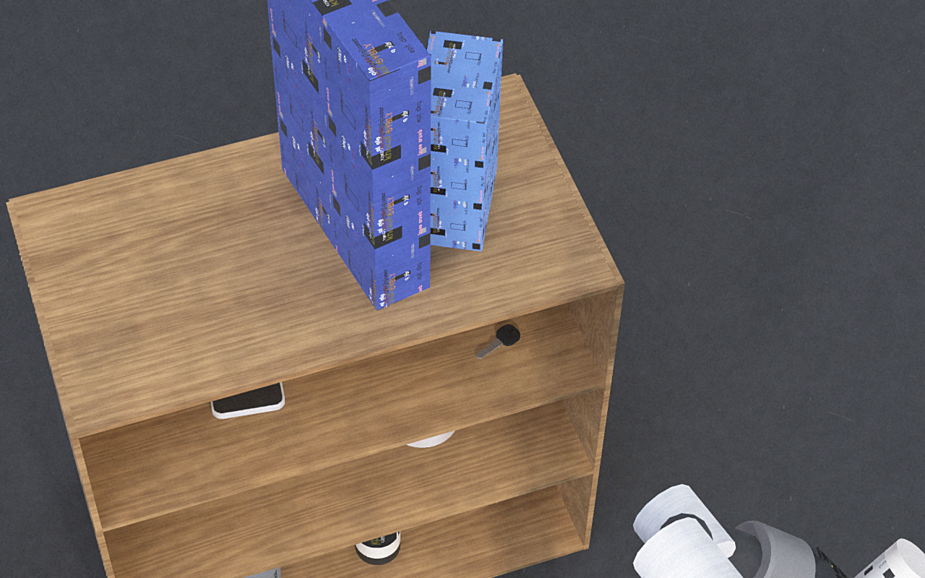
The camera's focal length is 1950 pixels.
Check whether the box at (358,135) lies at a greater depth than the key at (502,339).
No.
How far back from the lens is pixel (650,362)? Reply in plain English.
It's about 7 feet away.
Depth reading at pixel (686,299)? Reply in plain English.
8 feet.
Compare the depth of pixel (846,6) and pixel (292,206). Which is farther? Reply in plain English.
That would be pixel (846,6).
